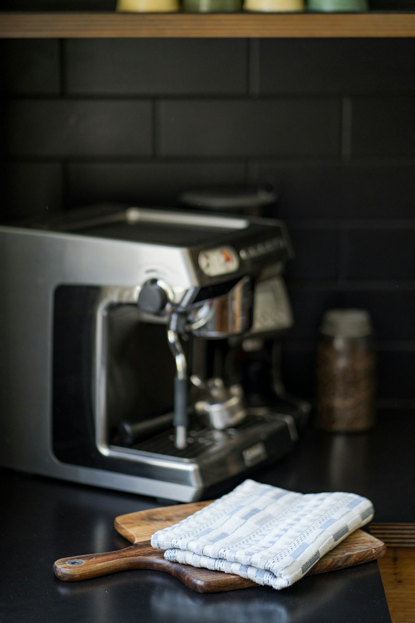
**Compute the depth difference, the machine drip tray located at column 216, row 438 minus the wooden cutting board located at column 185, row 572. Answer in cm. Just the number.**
25

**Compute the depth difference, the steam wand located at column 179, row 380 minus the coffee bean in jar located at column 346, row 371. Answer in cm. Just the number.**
-25

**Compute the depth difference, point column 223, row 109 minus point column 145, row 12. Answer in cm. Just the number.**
26

